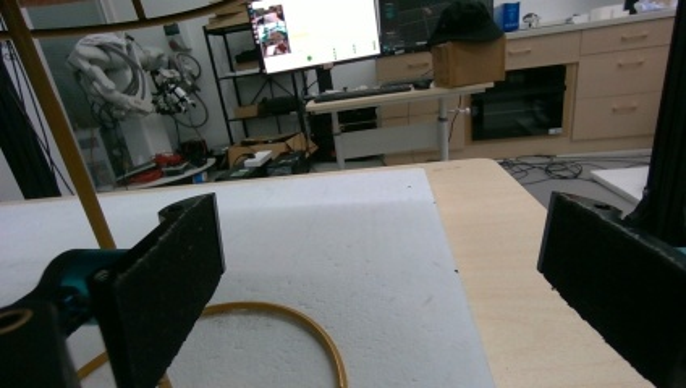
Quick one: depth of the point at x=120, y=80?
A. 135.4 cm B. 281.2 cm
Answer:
B
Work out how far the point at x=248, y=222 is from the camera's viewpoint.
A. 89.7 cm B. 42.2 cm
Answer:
B
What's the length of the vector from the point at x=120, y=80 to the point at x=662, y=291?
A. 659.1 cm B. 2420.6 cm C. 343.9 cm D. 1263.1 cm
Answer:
C
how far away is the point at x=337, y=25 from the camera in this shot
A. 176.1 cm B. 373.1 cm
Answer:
A
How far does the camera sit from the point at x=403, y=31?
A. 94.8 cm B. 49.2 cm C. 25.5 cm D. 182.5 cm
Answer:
D
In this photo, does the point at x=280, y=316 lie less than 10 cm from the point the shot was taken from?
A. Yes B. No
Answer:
B
